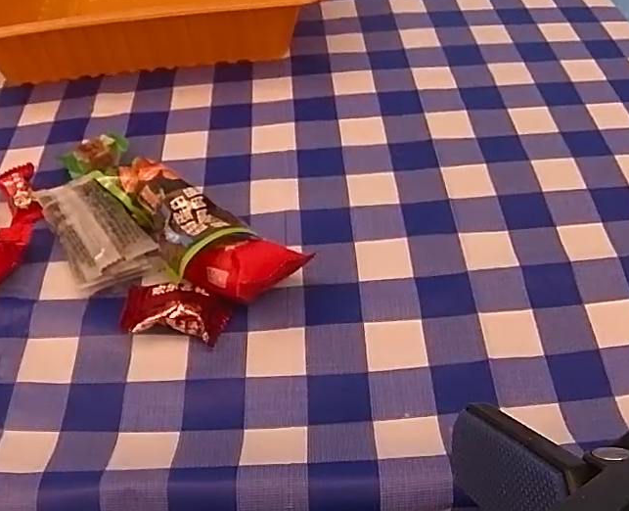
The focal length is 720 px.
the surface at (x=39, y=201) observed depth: 39.9 cm.
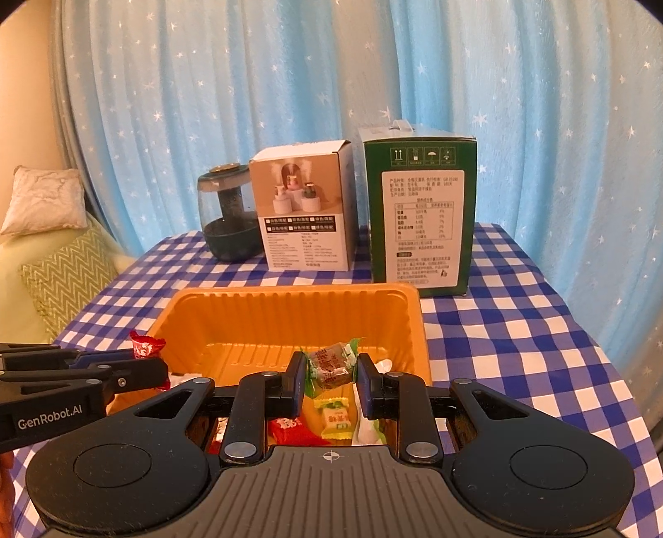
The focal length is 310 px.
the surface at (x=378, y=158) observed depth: 30.7 cm.
